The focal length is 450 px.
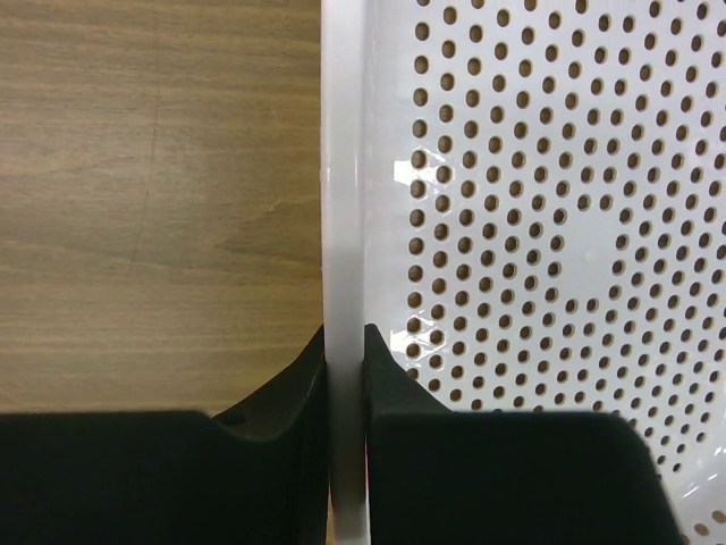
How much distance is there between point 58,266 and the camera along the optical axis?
0.180 meters

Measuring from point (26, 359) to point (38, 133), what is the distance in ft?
0.308

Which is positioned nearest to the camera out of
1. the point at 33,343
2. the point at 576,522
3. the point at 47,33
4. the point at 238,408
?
the point at 576,522

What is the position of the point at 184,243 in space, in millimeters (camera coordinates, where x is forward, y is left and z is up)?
(184, 74, 13)

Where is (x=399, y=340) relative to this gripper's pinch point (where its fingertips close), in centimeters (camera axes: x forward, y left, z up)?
(4.9, -2.0, -0.9)

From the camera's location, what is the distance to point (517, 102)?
0.181 meters

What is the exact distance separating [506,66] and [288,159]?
0.307ft

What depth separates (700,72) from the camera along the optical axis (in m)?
0.183

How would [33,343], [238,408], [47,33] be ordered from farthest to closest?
1. [33,343]
2. [47,33]
3. [238,408]

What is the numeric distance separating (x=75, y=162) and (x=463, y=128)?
153mm

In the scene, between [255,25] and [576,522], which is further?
[255,25]

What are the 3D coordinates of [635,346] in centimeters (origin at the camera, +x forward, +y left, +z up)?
(21.4, -13.0, -3.4)

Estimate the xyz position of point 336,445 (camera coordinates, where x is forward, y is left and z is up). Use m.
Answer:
(0.114, 0.007, -0.043)

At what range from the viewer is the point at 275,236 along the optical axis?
187mm

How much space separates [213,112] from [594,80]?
0.506 ft

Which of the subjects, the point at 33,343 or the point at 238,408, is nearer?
the point at 238,408

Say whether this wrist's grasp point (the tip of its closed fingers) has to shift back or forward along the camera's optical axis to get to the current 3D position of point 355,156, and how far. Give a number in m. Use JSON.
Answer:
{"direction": "back", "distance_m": 0.044}

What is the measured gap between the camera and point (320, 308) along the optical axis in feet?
0.649

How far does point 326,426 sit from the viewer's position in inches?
4.58

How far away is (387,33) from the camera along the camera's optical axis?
0.551ft

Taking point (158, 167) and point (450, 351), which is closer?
point (158, 167)

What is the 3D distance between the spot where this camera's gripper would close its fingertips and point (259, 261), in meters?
0.062

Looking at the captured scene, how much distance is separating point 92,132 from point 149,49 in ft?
0.125

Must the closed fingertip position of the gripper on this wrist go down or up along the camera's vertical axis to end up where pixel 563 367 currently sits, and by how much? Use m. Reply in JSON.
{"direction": "down", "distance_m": 0.024}

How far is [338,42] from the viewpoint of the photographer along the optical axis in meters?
0.101

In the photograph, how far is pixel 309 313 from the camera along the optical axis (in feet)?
0.648

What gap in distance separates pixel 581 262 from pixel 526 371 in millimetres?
56
